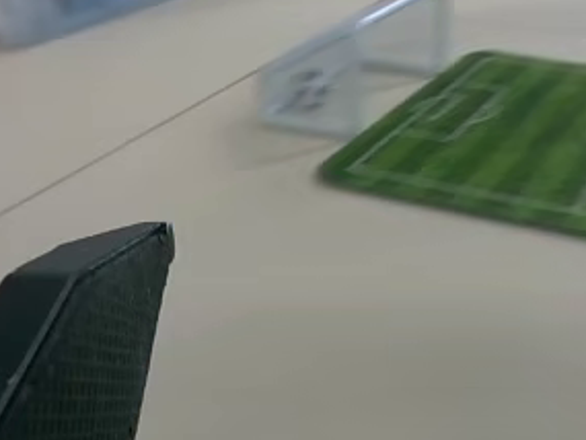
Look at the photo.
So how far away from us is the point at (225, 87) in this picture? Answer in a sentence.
It's 492 mm away.
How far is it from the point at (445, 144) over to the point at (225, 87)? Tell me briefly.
roughly 166 mm
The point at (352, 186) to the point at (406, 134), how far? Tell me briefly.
roughly 60 mm
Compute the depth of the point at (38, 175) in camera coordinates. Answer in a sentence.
It's about 406 mm away.
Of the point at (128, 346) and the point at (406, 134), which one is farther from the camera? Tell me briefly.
Probably the point at (406, 134).
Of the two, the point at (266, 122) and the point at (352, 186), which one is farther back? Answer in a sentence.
The point at (266, 122) is the farther one.
